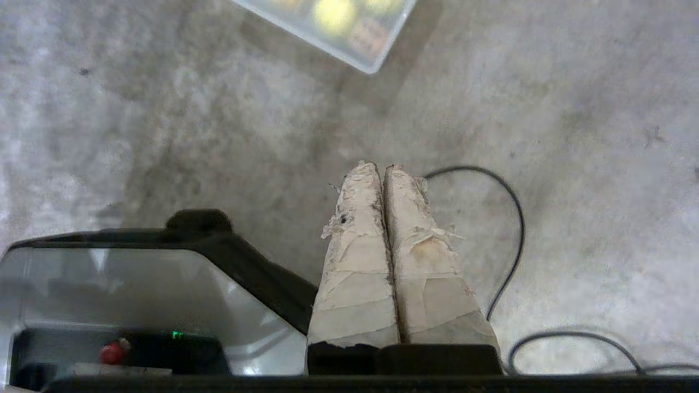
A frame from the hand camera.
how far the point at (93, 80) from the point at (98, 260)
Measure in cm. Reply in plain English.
About 41.2 centimetres apart.

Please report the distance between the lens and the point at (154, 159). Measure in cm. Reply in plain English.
I'd say 61.0 centimetres.

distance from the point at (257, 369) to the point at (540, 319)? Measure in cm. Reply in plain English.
44.3 centimetres

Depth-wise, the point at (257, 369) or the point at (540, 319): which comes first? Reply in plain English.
Going with the point at (257, 369).

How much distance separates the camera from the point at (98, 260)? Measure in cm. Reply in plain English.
Its depth is about 36.1 centimetres.

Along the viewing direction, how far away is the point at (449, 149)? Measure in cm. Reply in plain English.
The camera is 53.5 centimetres from the point at (449, 149).

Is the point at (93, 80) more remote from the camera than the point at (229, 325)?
yes

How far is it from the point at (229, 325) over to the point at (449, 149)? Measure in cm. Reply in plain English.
Around 38.6 centimetres.

